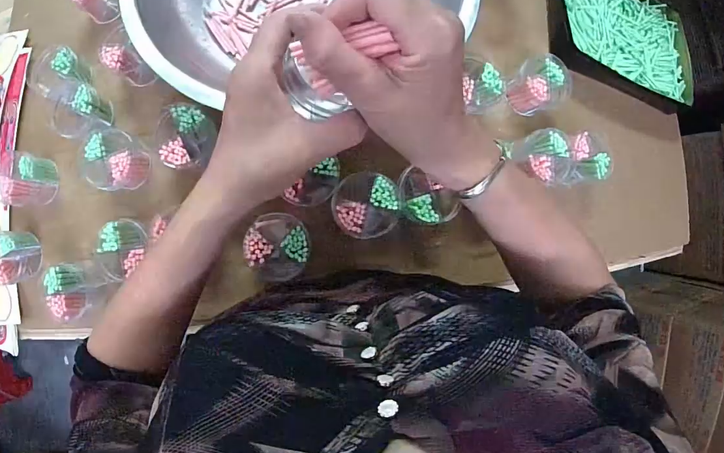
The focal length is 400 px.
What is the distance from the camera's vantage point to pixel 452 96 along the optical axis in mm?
195

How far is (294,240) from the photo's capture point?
37.0cm

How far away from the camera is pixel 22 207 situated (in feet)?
1.222

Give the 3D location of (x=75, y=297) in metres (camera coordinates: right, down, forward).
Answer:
(-0.299, 0.075, 0.337)

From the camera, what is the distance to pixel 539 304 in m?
0.296

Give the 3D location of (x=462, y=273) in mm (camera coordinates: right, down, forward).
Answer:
(125, 58, 487)

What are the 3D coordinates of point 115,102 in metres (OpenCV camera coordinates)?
(-0.290, -0.151, 0.396)

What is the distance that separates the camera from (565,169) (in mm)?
416

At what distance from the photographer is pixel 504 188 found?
24.7cm

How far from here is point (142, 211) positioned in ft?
1.318

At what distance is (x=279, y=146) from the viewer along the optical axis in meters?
0.215

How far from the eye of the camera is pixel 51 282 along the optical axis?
0.331 metres
